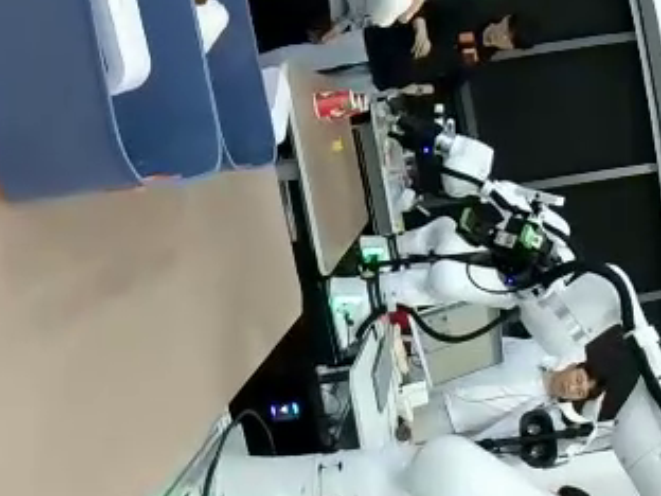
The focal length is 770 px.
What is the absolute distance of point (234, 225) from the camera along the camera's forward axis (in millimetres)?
917

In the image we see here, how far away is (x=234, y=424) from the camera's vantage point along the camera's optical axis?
1.136 m

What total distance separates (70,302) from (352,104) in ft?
6.959

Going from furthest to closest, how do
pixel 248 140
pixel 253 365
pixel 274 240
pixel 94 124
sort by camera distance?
1. pixel 274 240
2. pixel 253 365
3. pixel 248 140
4. pixel 94 124

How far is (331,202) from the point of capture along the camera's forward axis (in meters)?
2.247

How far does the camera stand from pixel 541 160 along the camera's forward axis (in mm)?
4251

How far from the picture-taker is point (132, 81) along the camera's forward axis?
0.482 m

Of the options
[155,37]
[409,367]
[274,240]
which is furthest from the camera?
[409,367]

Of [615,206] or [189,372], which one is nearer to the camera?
[189,372]

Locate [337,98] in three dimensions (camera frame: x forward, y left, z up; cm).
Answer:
(233.5, -2.2, 46.0)

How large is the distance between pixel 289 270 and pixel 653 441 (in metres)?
0.592

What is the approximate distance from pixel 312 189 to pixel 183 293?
53.77 inches

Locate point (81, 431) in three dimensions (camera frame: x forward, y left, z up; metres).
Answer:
(0.486, 0.167, -0.121)

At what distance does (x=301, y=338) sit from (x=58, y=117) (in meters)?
1.711

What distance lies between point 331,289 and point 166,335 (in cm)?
141.5

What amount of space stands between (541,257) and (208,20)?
632 millimetres

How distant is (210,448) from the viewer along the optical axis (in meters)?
1.056

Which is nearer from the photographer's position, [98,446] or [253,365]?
[98,446]

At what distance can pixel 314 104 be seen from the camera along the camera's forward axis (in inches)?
87.53

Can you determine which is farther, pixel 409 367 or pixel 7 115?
pixel 409 367

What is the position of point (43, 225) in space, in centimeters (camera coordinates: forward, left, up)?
(48.9, 19.1, 1.7)

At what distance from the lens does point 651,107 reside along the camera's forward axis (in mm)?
4054

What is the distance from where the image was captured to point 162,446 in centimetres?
60.6
